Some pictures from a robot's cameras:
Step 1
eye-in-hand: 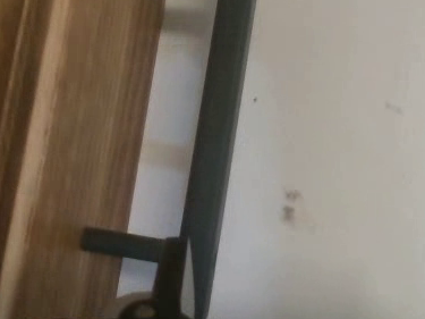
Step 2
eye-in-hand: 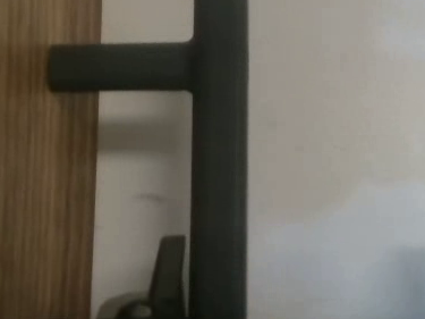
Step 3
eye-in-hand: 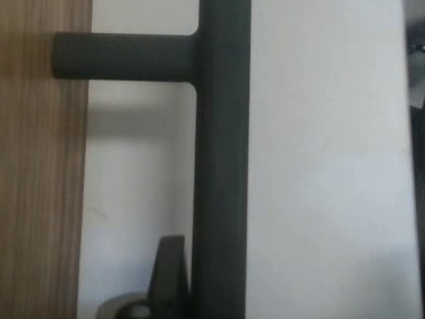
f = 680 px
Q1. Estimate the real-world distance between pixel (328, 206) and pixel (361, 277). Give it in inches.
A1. 1.1 inches

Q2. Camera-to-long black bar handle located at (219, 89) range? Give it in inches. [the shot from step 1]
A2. 11.1 inches

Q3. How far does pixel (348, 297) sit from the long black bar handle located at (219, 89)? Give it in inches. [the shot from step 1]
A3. 4.7 inches

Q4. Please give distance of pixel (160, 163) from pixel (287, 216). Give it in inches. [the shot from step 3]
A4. 2.0 inches

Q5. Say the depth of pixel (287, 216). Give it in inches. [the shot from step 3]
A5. 9.6 inches

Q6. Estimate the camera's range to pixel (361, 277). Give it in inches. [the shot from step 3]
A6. 9.5 inches

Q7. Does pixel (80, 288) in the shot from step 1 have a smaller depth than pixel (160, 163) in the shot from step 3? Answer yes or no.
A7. no

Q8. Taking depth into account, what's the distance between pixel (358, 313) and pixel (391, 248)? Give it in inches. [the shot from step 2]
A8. 1.0 inches

